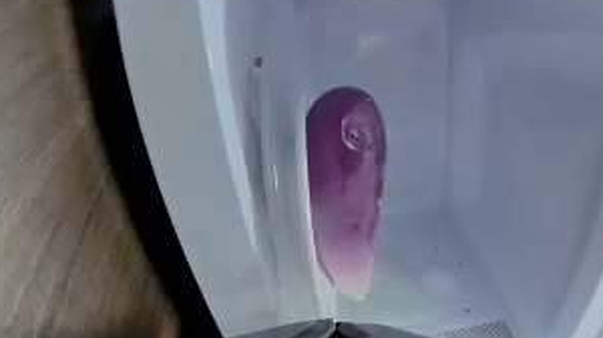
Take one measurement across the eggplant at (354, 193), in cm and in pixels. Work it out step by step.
Physical size ≈ 3.7 cm
Opposite edges: (310, 193), (382, 193)
Size in the image = 382 − 310 = 72 px
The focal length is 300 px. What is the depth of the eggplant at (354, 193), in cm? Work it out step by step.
Distance = focal length × physical size / size in the image = 300 × 3.7 / 72 = 15.4 cm
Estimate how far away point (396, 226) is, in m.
0.367
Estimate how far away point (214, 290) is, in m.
0.119
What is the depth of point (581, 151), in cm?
14.7
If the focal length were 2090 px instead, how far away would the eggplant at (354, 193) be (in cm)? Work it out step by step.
Distance = focal length × physical size / size in the image = 2090 × 3.7 / 72 = 107.4 cm
